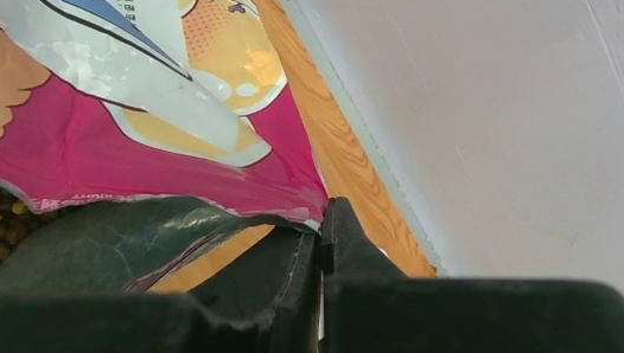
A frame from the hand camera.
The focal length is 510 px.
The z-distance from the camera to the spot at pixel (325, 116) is 45.8 centimeters.
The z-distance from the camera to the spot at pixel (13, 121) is 13.8 centimeters.
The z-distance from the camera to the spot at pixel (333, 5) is 42.4 centimeters.
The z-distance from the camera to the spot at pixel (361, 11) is 40.5 centimeters.
